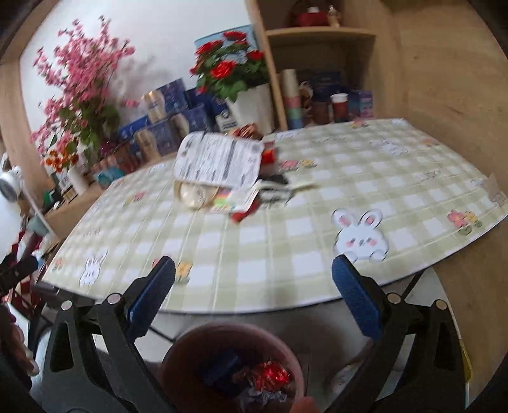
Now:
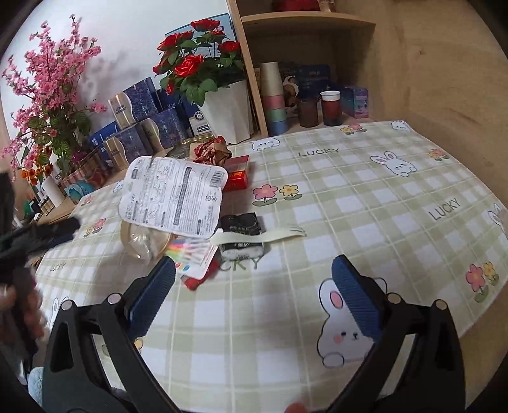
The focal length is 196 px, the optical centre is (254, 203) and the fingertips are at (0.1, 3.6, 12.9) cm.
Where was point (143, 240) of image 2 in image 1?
[195, 192]
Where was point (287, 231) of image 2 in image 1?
[308, 183]
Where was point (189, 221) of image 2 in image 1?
[235, 176]
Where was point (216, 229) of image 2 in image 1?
[256, 180]
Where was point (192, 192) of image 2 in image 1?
[237, 157]
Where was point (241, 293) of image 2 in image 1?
[276, 220]
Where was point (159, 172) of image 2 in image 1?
[210, 144]
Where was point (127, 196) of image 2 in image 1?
[180, 161]
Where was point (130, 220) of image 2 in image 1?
[183, 178]
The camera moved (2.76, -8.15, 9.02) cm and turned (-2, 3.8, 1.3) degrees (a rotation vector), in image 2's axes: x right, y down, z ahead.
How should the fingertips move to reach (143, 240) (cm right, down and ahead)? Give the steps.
In image 1: (195, 192)
Lens distortion: too large to triangulate
Depth ≈ 24.9 cm
Right of the camera ≈ -16.1 cm
Down from the camera ≈ 5.3 cm
From the fingertips = (right, down, depth) - fingertips = (-16.1, 5.3, 24.9) - (0.1, 3.6, 12.9) = (-16.2, 1.7, 12.0) cm
Between the fingers? no
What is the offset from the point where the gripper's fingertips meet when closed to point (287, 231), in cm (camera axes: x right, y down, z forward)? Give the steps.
In image 1: (308, 183)
Lens distortion: small
With the camera's turn undone = (308, 183) rotated by (2, -3.8, -1.3) degrees = (294, 175)
Shift in y = 175 - 231 = -56 px
Pixels from centre = 175 - 203 = -28 px
Depth = (focal length · move down - pixels from centre · move ahead) / shift = (196 · (-8.15) - (-28) · 9.02) / (-56) = (-1597.4 - (-252.56)) / (-56) = -1344.84 / (-56) = 24.0 cm
Right of the camera = (x - centre x) · depth / focal length = (287 - 254) · 24.0 / 196 = 4.0 cm
Down from the camera = (y - centre y) · depth / focal length = (231 - 203) · 24.0 / 196 = 3.4 cm
From the fingertips = (right, down, depth) - fingertips = (4.0, 3.4, 24.0) - (0.1, 3.6, 12.9) = (3.9, -0.2, 11.1) cm
Between the fingers? no
